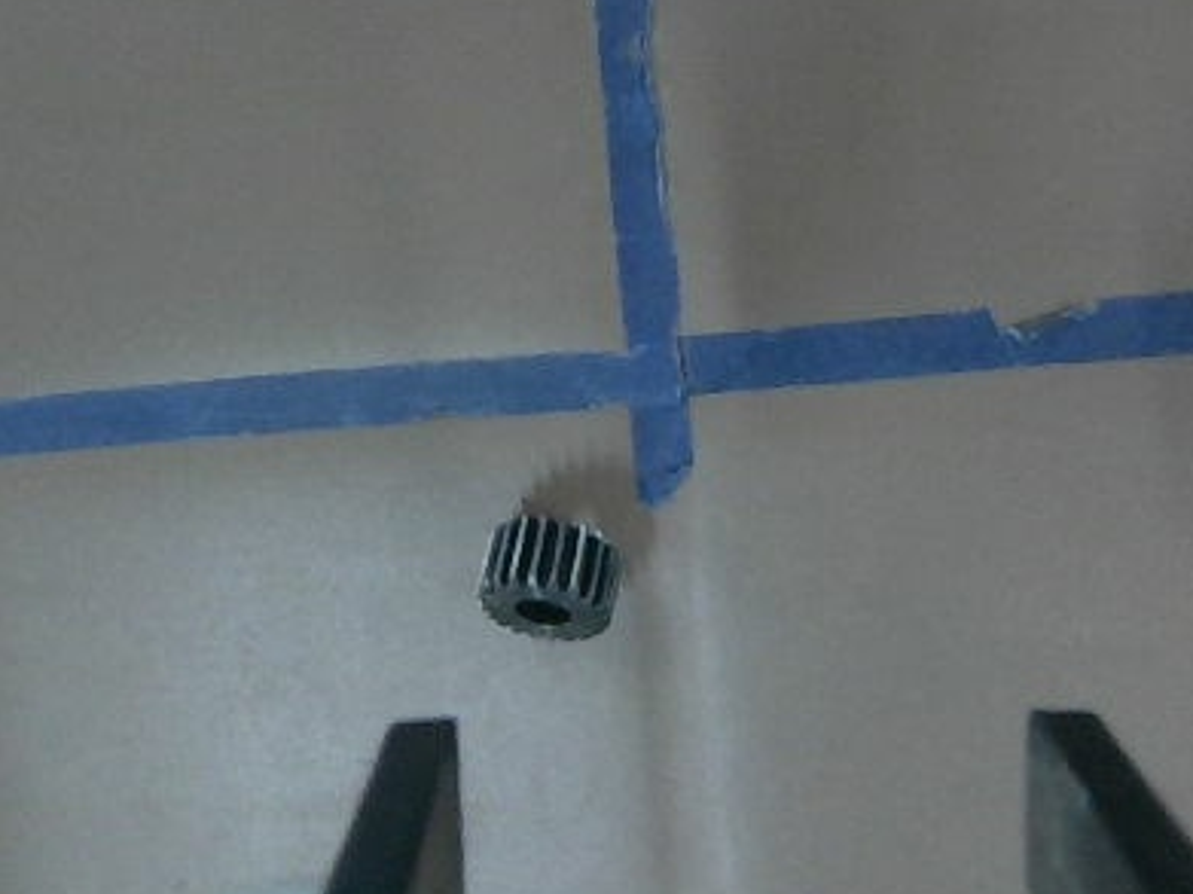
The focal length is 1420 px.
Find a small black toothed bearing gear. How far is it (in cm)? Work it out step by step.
Position in the image: (550, 578)
Edge pixels: (485, 561), (615, 593)
Size in pixels = sqrt((615 - 485)^2 + (593 - 561)^2) = 134 px
Physical size: about 2.2 cm
Distance from the camera = focal length * physical size / size in pixels = 1420 * 2.2 / 134 = 23.3 cm
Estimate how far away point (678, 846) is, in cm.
23.9
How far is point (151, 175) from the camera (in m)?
0.239
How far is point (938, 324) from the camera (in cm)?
22.7
